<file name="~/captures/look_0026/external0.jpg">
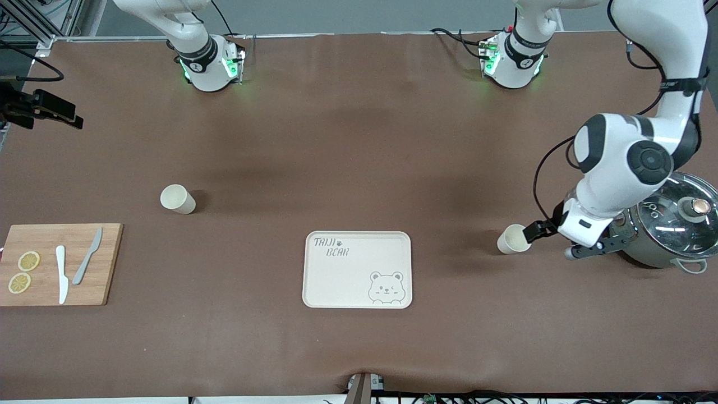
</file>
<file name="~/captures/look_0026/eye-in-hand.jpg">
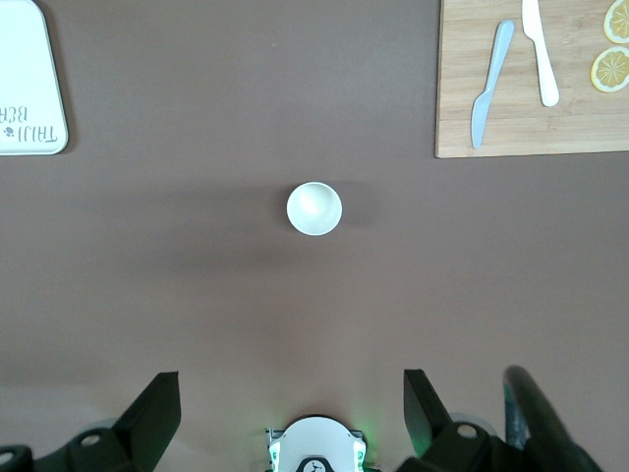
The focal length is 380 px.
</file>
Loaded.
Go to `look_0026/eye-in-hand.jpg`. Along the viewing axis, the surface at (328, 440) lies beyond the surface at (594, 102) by 5.6 in.
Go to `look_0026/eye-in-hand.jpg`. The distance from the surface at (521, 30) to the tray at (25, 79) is 28.4 in.
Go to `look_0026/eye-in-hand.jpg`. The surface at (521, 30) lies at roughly 20.6 in from the camera.
